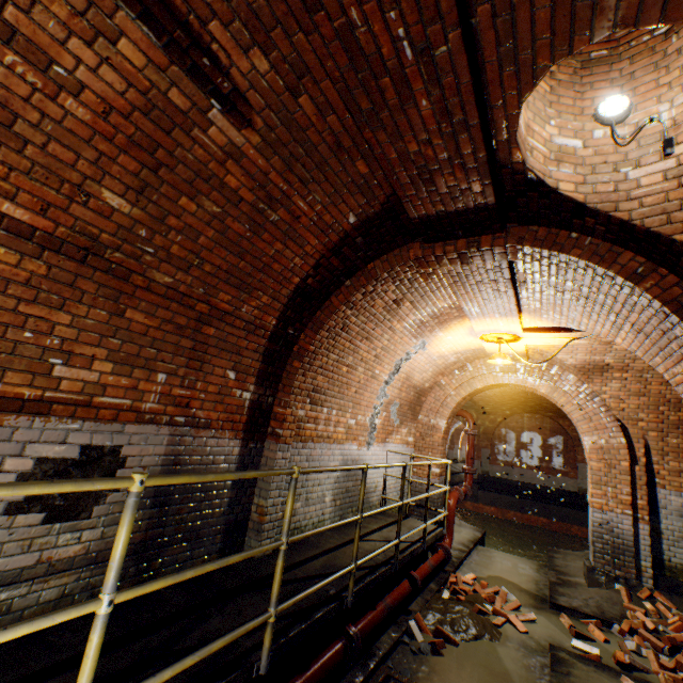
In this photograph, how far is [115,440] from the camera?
281cm

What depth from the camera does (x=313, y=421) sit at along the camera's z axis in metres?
5.20

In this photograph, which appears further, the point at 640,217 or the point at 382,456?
the point at 382,456

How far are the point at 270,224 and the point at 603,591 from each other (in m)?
8.71

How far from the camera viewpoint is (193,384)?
342cm

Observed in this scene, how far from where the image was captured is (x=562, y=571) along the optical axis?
770 cm

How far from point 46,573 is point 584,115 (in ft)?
18.6

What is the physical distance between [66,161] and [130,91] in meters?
0.60

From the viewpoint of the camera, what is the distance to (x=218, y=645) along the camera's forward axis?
2.02m

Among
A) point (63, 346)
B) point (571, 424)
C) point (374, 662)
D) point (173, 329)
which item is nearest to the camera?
point (63, 346)

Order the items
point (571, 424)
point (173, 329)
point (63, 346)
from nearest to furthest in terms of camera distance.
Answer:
point (63, 346)
point (173, 329)
point (571, 424)

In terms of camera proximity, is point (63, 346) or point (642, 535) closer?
point (63, 346)

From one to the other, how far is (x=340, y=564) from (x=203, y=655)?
8.22 ft

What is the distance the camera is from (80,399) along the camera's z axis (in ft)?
8.55

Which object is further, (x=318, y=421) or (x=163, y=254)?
(x=318, y=421)

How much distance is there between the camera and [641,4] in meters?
1.51

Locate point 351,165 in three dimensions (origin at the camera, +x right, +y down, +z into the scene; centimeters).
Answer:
(9, -154, 299)

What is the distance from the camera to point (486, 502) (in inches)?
749

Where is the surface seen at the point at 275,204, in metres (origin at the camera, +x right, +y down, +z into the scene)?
(-0.60, -1.25, 3.12)

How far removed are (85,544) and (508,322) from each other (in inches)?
245

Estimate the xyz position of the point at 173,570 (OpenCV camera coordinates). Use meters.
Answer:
(-1.62, 2.21, 3.29)

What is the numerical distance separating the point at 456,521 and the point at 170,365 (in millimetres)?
10536

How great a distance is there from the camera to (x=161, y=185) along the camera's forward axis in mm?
2557
